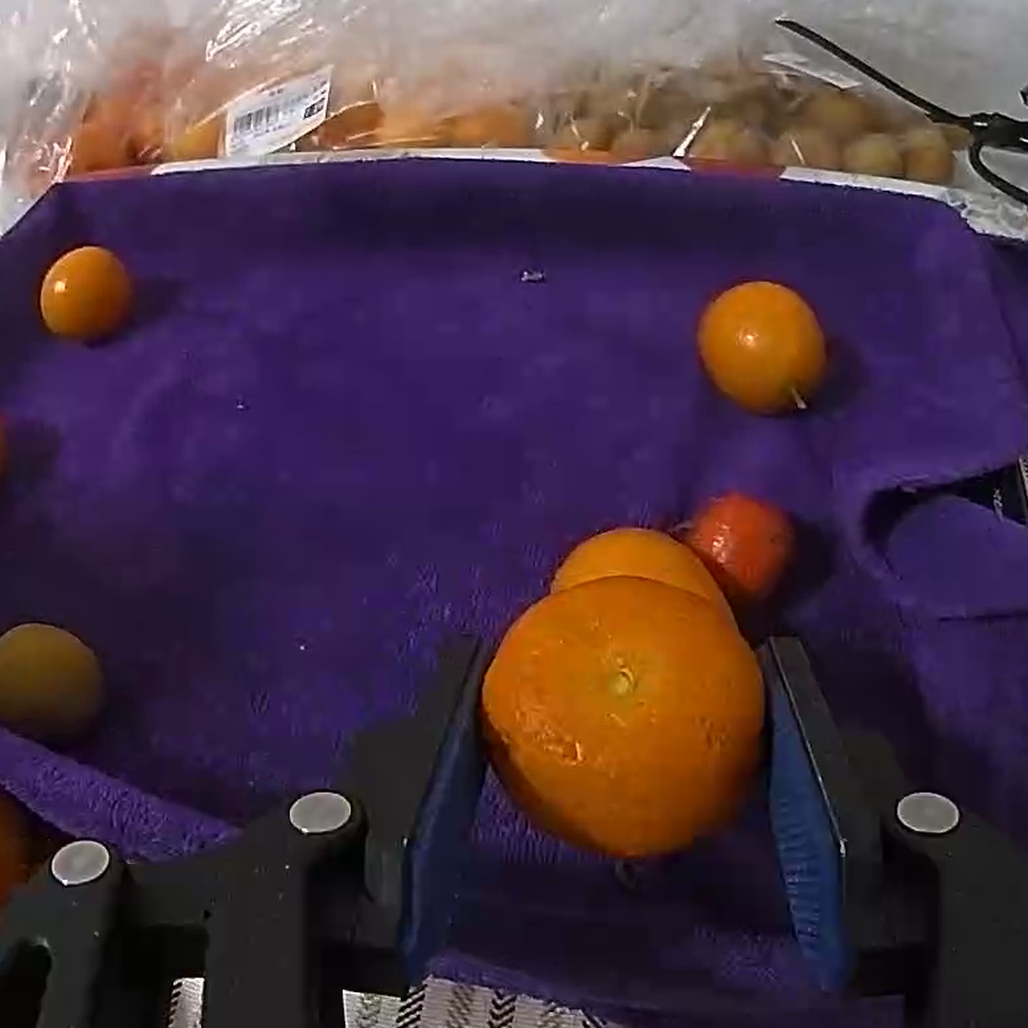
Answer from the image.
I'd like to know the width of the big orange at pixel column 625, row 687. 36 millimetres
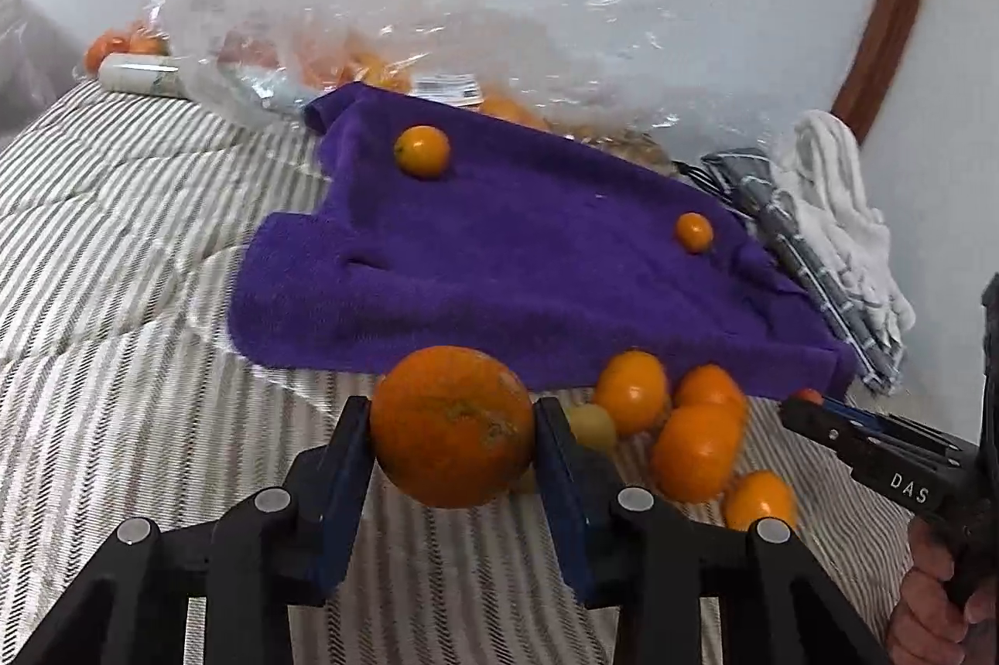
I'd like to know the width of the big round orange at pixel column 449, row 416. 37 millimetres
